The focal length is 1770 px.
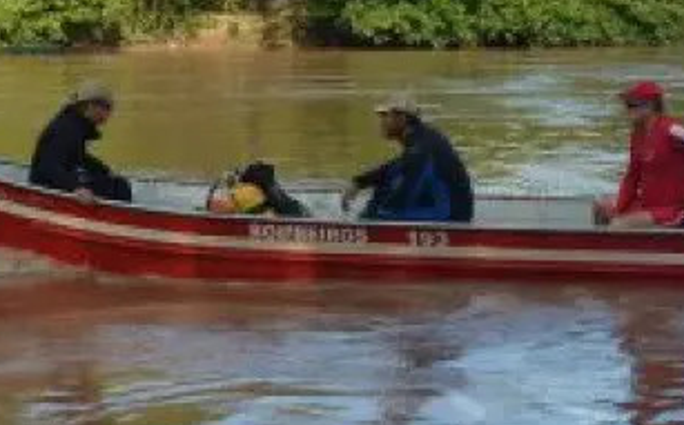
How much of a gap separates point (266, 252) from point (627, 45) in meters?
47.1

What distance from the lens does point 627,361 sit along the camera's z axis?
30.6 feet

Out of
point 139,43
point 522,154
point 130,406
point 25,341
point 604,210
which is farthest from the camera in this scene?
point 139,43

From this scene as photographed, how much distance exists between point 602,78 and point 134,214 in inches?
1072

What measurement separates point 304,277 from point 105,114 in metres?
1.68

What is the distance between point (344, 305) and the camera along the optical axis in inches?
430

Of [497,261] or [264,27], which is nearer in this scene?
[497,261]

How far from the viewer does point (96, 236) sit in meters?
11.6

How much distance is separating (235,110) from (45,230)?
1585 cm

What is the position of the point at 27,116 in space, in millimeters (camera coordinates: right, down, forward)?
(-4553, -1390, 25725)

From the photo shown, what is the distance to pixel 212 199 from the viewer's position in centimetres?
1188

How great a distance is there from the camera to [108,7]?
46.4 m

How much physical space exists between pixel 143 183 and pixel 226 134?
1032 centimetres

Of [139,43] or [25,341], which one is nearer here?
[25,341]

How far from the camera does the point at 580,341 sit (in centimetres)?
986

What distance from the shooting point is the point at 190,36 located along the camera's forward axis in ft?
161

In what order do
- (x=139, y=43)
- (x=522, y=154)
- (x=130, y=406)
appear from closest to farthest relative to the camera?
1. (x=130, y=406)
2. (x=522, y=154)
3. (x=139, y=43)

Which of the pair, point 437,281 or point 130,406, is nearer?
point 130,406

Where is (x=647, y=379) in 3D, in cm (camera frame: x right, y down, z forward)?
(153, 83, 888)

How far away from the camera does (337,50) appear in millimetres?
50953

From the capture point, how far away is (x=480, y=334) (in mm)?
10066

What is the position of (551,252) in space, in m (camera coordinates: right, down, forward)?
(1.31, 0.25, 11.09)

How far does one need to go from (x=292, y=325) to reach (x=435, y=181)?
63.0 inches
